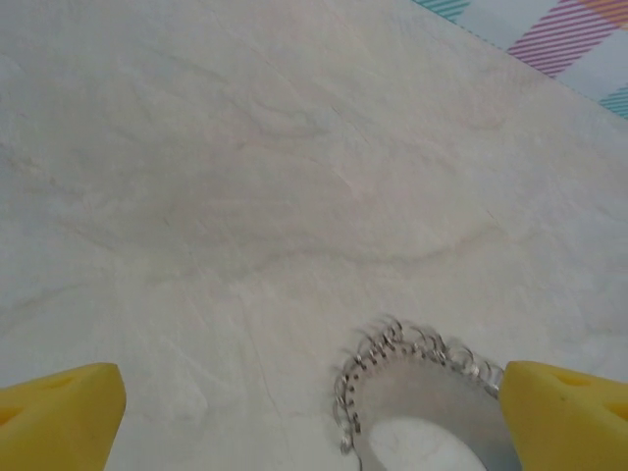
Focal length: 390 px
Taken left-right from the claw, the thin silvery metal plate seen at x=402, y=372 is located 7.3 cm right.
The camera's distance to the thin silvery metal plate comes out to 30.0 cm.
